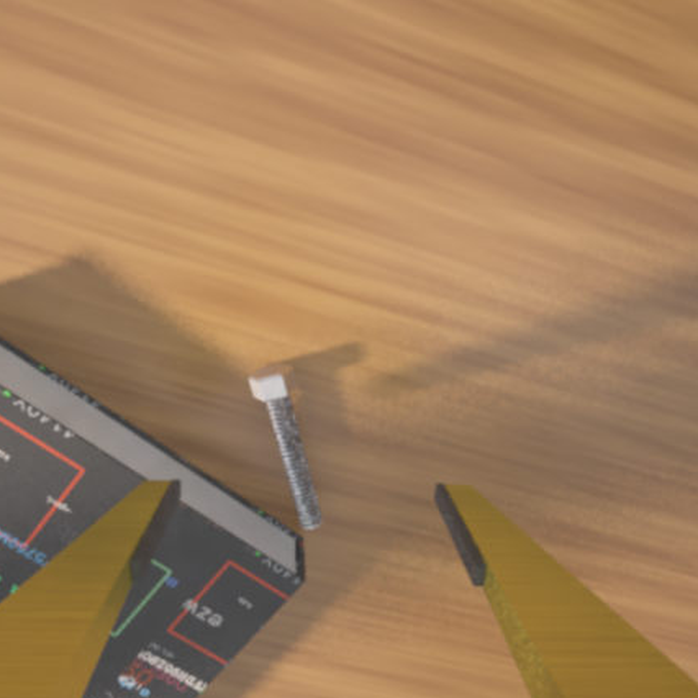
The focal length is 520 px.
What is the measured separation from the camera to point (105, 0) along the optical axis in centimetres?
13.1

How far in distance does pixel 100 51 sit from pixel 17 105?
0.03 meters

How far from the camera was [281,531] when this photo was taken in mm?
183

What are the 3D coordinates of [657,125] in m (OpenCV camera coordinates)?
(0.091, -0.066, 0.160)

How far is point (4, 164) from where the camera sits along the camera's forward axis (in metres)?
0.14

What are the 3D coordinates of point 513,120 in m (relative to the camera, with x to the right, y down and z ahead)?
(0.047, -0.067, 0.154)

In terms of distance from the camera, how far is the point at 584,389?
18.3cm

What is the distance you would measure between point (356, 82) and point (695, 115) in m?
0.10

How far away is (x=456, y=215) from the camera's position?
0.524 ft

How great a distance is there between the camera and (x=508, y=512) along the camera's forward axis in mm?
194

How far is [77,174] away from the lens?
142 millimetres

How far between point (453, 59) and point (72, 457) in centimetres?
15.6

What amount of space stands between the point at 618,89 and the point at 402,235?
2.90 inches

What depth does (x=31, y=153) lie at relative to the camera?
13.9cm
